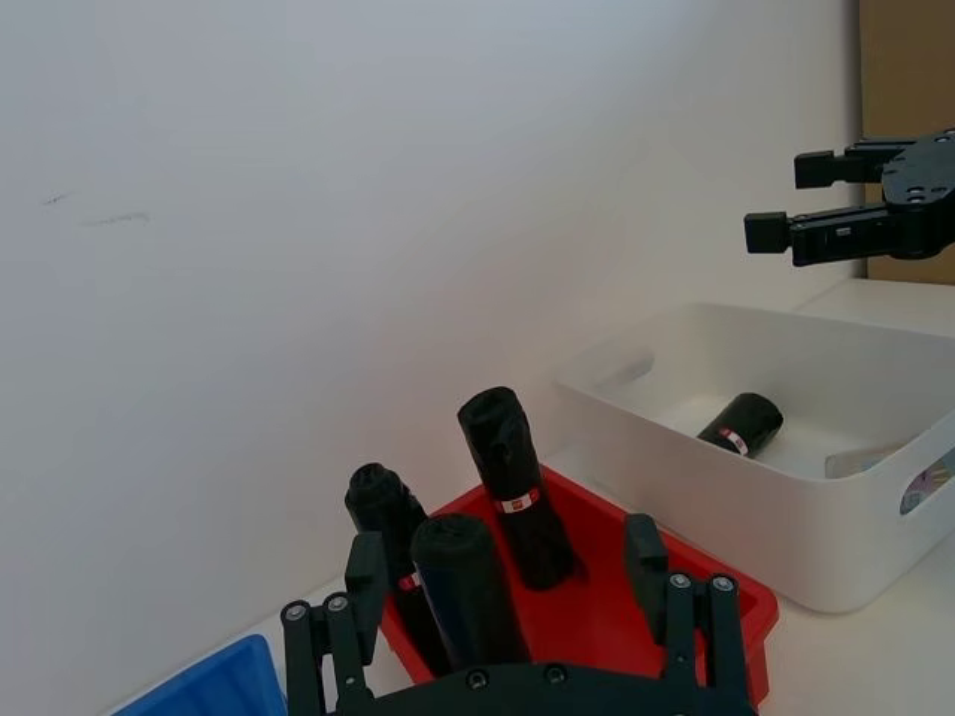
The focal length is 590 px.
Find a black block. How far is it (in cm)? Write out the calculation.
Pixel: (464, 588)
Edge pixels: (430, 604), (506, 580)
Apparent span = sqrt((506 - 430)^2 + (604 - 580)^2) = 80 px
True span ≈ 3.8 cm
Distance from the camera = focal length * true span / apparent span = 590 * 3.8 / 80 = 28.0 cm
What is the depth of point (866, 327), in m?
0.453
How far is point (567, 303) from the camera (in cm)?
60.7
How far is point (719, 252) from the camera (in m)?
0.700
